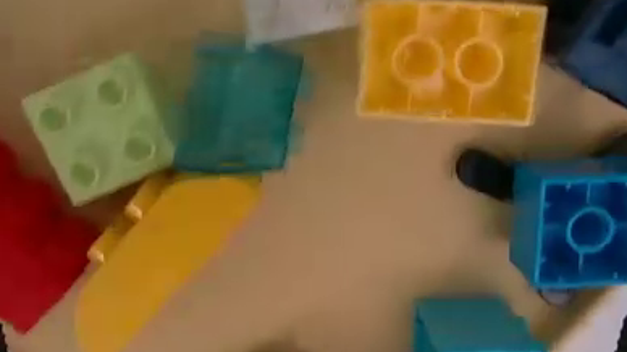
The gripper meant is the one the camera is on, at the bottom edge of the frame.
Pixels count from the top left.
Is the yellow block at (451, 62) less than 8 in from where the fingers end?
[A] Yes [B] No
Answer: [A] Yes
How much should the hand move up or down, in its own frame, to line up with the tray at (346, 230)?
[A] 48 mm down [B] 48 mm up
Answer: [A] 48 mm down
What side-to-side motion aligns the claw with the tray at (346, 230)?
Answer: 11 mm to the right.
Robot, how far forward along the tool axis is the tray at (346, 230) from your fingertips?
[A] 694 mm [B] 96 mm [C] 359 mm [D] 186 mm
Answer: [B] 96 mm
